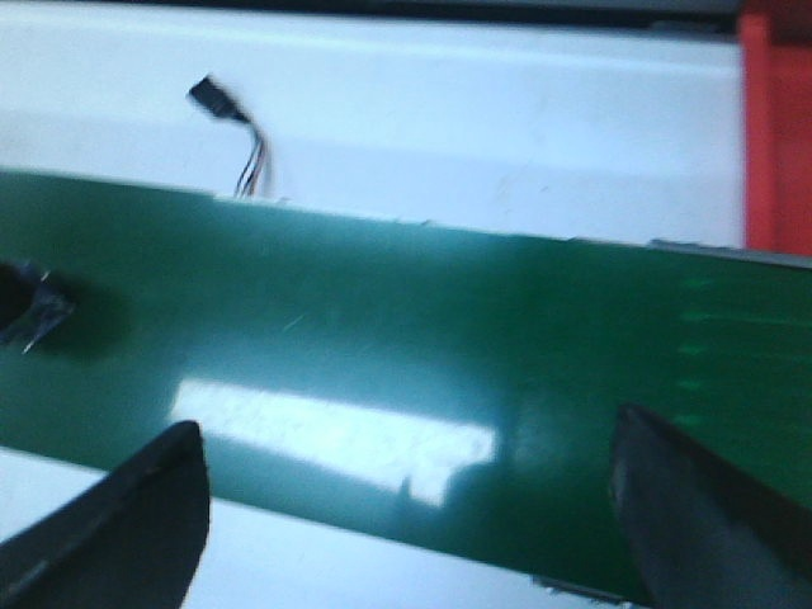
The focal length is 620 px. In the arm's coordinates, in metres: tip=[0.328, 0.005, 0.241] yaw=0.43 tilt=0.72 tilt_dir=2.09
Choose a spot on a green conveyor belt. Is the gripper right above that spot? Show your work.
Green conveyor belt: pixel (410, 383)
Where the gripper would land: (448, 496)
Error right in the picture ≈ -0.015 m
Error up in the picture ≈ 0.047 m
Picture right, in the arm's axes = (cos(yaw), sin(yaw)) = (cos(0.43), sin(0.43)) = (0.909, 0.417)
Picture up, in the arm's axes = (-sin(yaw), cos(yaw)) = (-0.417, 0.909)
Move = error right · picture right + error up · picture up = -0.015 · (0.909, 0.417) + 0.047 · (-0.417, 0.909) = (-0.033, 0.036) m
Goal = tip + move = (0.328, 0.005) + (-0.033, 0.036) = (0.295, 0.041) m
Distance to move = √((-0.033)² + 0.036²) = 0.049 m
Lined up (within 0.02 m)? 0.049 ≥ 0.02, so no
